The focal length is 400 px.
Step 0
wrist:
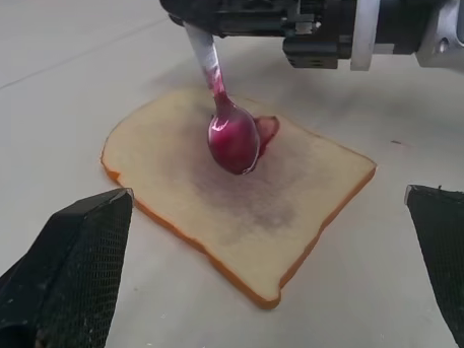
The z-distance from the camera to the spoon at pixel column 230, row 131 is 0.203 m.
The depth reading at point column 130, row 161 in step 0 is 0.220 m.
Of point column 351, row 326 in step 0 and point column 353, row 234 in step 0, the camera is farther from point column 353, row 234 in step 0.
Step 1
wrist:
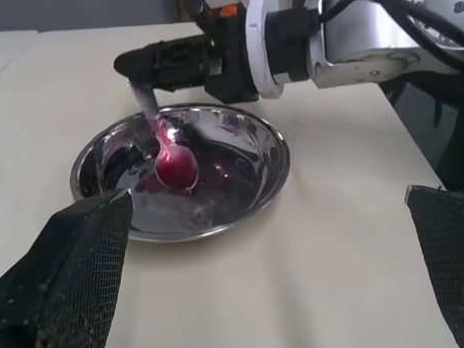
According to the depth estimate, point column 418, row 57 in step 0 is 0.214 m from the camera.
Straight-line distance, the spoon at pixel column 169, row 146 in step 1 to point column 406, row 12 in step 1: 0.168 m.
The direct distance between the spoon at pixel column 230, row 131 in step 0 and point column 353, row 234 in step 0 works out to 0.083 m.
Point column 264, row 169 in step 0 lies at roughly 0.216 m from the camera.
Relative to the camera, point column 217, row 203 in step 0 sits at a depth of 0.199 m.
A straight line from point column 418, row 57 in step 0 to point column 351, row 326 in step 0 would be 0.145 m long.
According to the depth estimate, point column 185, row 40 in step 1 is 0.266 m from the camera.
